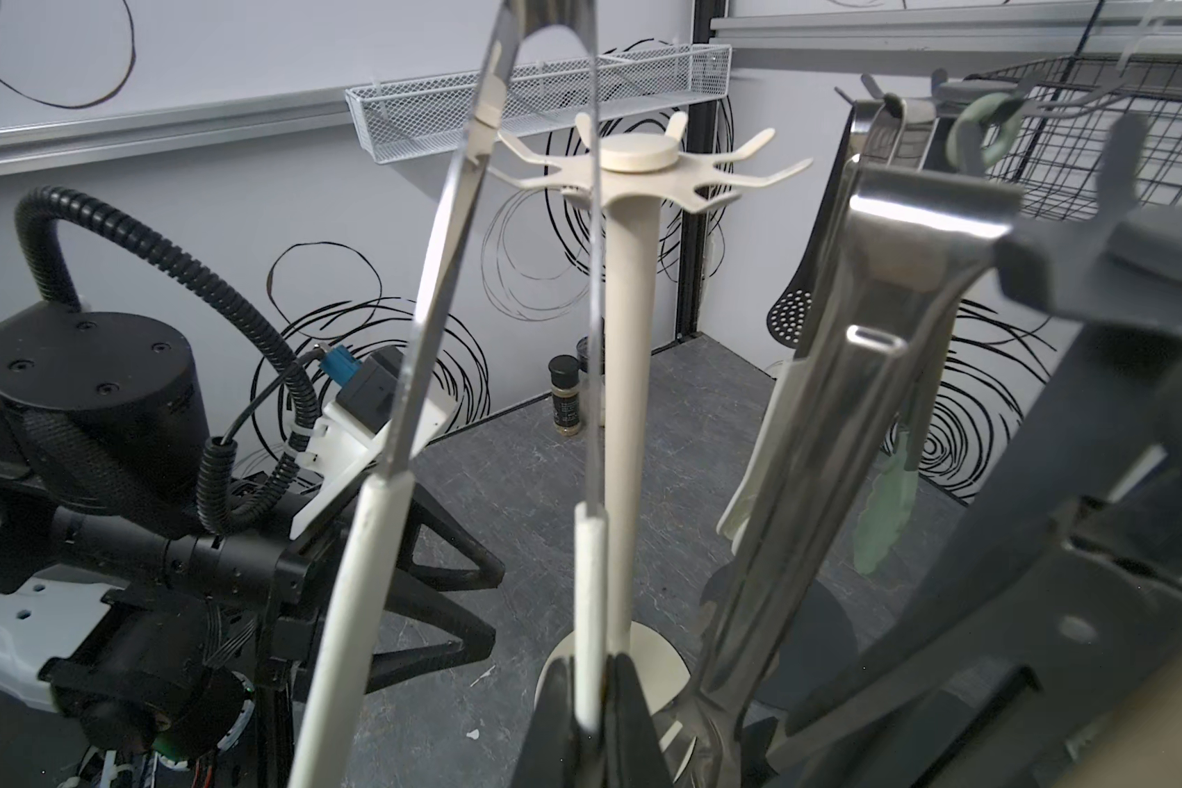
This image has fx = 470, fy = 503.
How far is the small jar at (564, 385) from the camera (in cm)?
64.4
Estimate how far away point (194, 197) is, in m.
0.470
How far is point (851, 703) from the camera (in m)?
0.127
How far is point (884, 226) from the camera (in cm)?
8.6
